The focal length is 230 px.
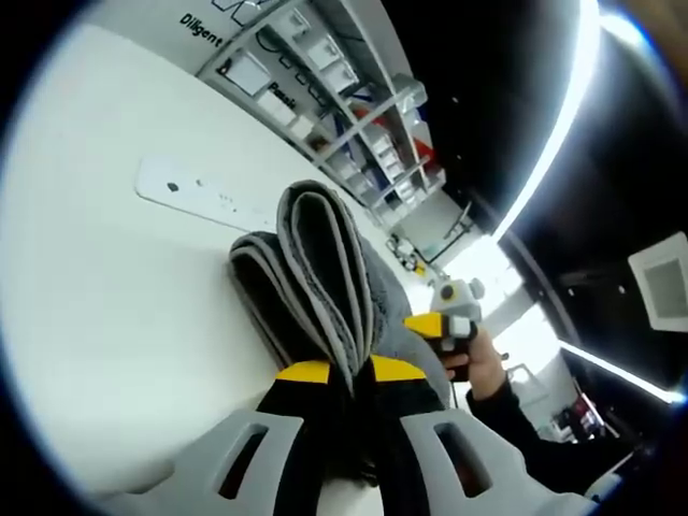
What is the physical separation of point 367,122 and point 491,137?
6.258 ft

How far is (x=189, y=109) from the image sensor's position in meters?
0.244

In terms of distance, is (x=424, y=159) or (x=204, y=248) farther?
(x=424, y=159)

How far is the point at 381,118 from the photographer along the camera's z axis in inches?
115.78

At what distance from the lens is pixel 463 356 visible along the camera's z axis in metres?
0.270

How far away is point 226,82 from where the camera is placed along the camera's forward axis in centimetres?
118.2

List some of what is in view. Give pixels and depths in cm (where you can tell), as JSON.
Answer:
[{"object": "white table", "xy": [108, 312]}, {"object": "folded grey terry towel", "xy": [317, 269], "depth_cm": 10.9}]

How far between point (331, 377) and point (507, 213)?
14.259 ft

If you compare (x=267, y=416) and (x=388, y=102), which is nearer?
(x=267, y=416)

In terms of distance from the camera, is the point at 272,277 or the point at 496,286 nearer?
the point at 272,277

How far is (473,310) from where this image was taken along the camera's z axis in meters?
0.284

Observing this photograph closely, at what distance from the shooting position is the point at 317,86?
202.7 centimetres

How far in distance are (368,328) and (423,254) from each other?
2093 millimetres

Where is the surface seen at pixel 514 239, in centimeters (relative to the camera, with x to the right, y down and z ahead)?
(385.3, -43.5, 424.2)

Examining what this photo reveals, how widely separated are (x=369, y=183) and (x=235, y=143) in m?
3.261

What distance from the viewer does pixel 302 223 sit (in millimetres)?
114

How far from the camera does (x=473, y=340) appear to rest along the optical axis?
263 mm

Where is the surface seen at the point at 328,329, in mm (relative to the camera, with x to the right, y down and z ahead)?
(-8, 31, 95)
